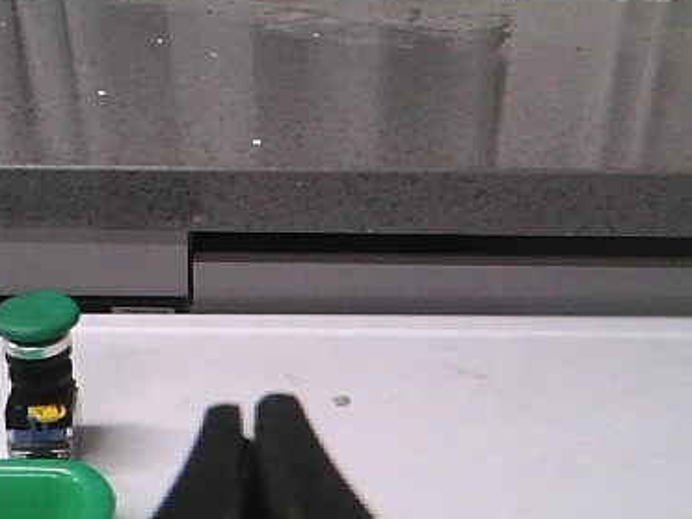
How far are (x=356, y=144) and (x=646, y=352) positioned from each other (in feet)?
0.674

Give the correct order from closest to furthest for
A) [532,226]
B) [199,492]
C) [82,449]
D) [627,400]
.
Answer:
[199,492] < [82,449] < [627,400] < [532,226]

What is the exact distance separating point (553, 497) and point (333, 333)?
0.540ft

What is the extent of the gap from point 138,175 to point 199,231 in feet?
0.209

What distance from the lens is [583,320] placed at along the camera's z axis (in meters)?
0.581

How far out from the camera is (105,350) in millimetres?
513

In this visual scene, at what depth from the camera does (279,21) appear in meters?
0.928

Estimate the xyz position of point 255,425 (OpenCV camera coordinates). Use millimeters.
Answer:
(-11, 20, 109)

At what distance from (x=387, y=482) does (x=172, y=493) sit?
35.2 cm

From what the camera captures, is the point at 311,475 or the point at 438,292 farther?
the point at 438,292

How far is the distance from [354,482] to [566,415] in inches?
4.95

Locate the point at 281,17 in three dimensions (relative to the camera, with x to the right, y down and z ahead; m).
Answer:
(-0.067, -0.254, 0.950)

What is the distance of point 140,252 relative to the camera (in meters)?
0.546

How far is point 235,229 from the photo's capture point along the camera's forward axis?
0.528 m

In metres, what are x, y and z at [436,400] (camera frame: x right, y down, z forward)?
(0.046, 0.074, 0.492)

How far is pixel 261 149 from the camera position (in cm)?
54.9

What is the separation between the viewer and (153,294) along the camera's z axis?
1.840ft

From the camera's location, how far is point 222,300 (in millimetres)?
567

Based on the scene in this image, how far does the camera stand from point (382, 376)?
20.01 inches

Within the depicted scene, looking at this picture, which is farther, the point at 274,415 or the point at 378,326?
the point at 378,326

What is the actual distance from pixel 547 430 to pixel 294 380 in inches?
5.13

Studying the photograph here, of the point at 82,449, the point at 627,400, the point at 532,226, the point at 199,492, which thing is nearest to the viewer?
the point at 199,492

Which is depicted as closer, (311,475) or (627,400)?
(311,475)
